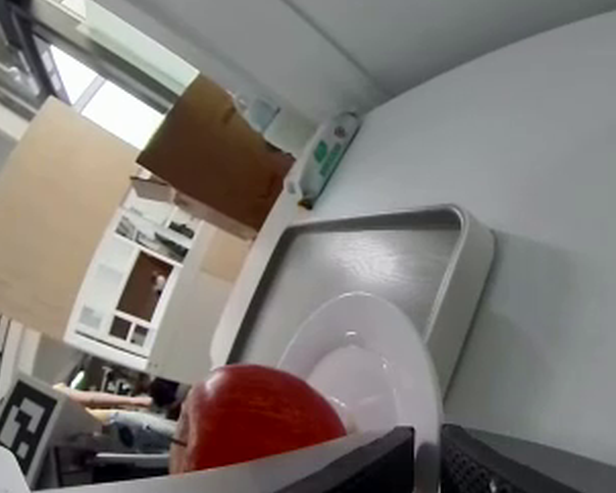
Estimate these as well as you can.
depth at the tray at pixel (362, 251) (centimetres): 30
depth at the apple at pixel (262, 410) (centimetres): 13
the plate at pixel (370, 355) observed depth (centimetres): 14
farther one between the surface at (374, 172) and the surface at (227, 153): surface at (227, 153)
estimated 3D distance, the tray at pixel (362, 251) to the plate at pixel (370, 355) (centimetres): 17
